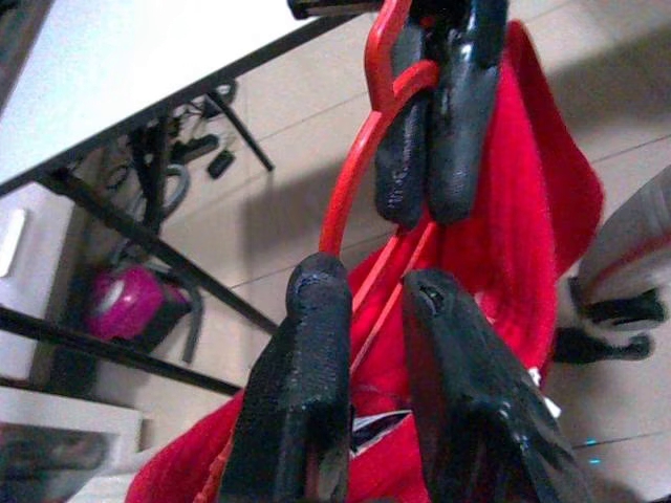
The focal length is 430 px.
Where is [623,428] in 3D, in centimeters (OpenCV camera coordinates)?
(48.2, 28.8, 69.1)

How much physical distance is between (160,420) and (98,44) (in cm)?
83.4

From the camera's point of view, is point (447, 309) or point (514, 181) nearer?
point (447, 309)

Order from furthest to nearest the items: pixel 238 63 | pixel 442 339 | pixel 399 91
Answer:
1. pixel 238 63
2. pixel 399 91
3. pixel 442 339

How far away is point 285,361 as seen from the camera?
0.065 meters

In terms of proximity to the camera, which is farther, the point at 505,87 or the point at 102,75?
the point at 102,75

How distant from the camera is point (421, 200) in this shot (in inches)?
5.07

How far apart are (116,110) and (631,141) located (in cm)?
97.5

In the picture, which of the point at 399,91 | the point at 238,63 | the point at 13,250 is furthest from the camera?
the point at 13,250

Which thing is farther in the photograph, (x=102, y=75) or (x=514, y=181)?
(x=102, y=75)

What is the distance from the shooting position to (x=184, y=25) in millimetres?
437

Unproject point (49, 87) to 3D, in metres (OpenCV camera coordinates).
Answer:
(-0.354, -0.209, 0.515)

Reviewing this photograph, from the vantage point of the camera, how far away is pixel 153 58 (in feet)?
1.425

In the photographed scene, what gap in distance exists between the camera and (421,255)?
0.151 m

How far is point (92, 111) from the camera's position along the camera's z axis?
43.9 centimetres

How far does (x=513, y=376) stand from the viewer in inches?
2.44

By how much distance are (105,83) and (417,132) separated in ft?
1.503

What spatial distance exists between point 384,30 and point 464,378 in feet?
0.257

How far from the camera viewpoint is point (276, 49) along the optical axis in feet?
1.224

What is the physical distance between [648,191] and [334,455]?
1.414ft

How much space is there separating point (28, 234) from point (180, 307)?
0.370 m

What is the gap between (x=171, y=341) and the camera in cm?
110.0

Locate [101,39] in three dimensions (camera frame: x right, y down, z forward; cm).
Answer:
(-29.0, -26.9, 51.3)
